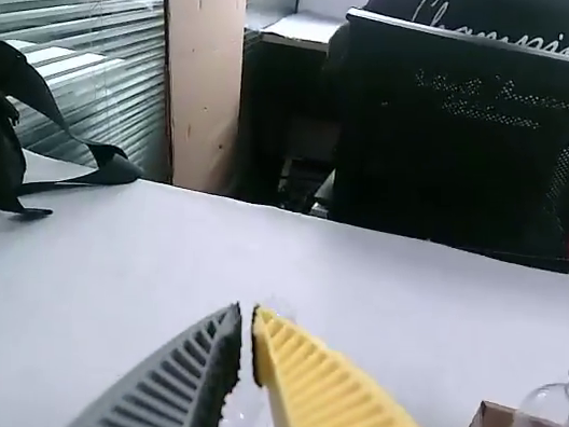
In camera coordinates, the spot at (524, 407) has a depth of 9.1 inches.
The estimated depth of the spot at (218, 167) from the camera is 53.2 inches.
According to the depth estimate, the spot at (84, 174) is 20.6 inches from the camera.
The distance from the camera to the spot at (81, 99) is 30.9 inches.
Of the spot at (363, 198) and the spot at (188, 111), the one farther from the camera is the spot at (188, 111).
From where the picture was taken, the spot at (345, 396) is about 3.8 inches away.
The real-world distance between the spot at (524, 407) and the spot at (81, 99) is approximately 29.9 inches.
